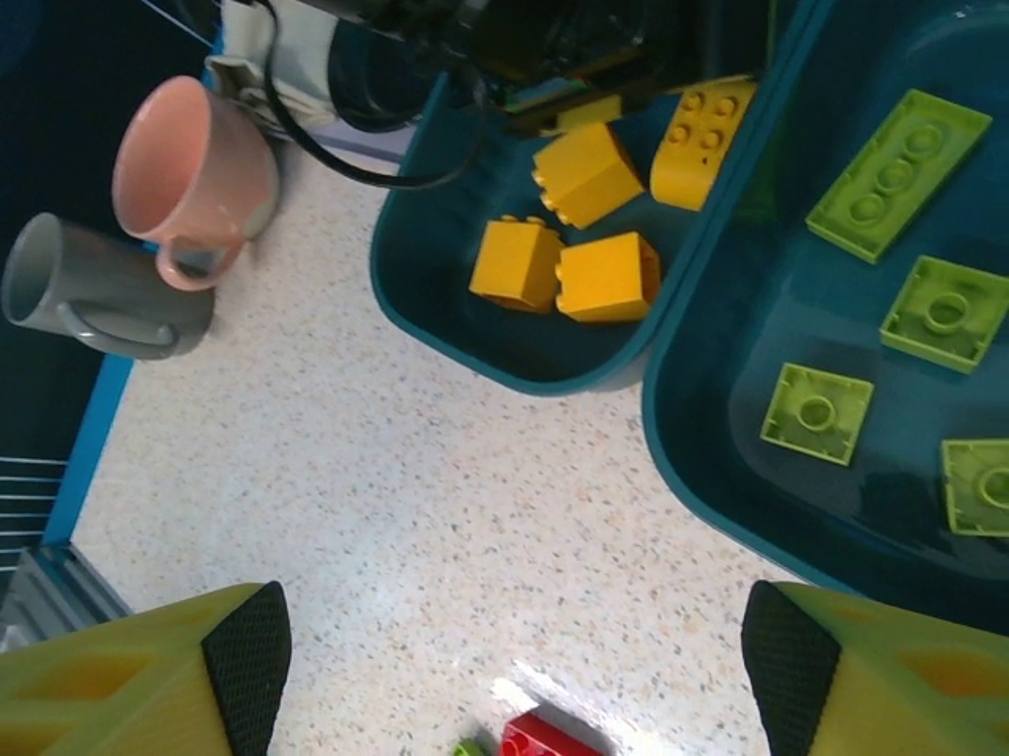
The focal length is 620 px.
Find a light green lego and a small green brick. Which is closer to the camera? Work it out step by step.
Light green lego: at (817, 408), depth ≈ 23.7 cm
Small green brick: at (975, 465), depth ≈ 20.9 cm
Comparison: 20.9 < 23.7
Answer: small green brick
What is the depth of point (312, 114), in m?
0.451
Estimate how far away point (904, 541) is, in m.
0.229
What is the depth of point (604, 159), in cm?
29.0
